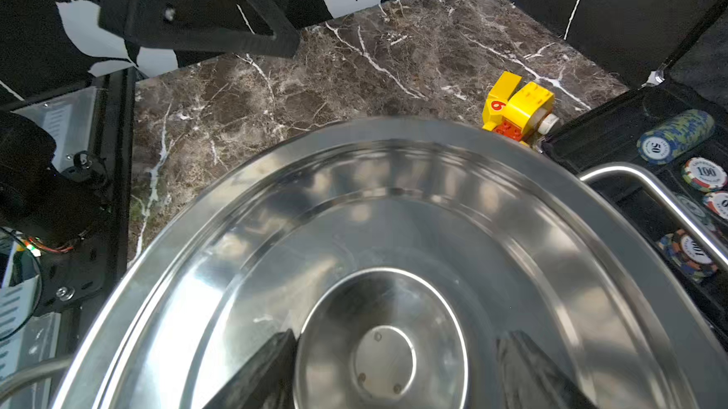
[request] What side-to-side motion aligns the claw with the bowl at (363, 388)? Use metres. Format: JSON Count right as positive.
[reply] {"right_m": -0.012}
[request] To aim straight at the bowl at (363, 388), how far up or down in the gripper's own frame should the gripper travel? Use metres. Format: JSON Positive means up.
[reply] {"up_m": -0.018}
